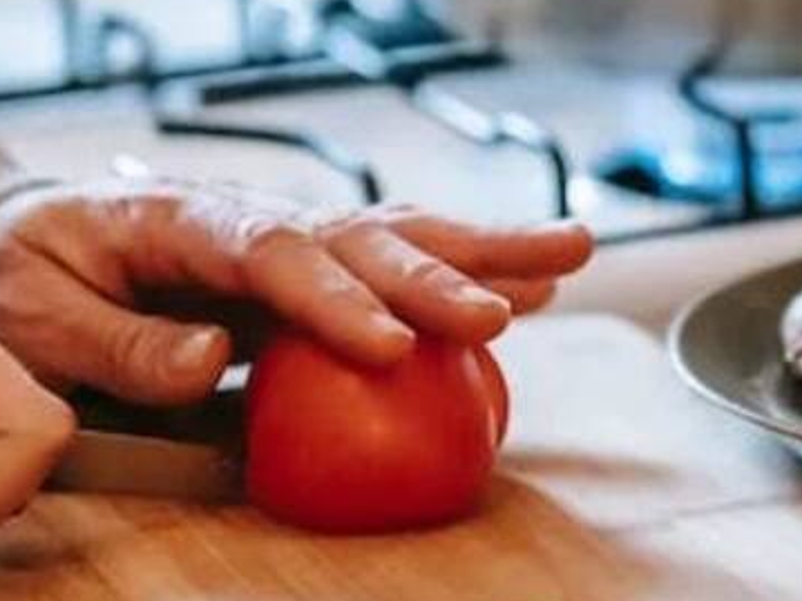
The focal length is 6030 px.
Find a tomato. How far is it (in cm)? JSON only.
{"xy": [369, 436], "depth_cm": 179.3}
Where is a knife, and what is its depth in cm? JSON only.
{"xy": [83, 468], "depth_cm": 182.9}
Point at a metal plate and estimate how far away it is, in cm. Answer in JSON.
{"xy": [760, 376], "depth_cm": 186.4}
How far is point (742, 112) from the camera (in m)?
2.14
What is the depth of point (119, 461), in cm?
182.6
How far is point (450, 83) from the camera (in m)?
2.25
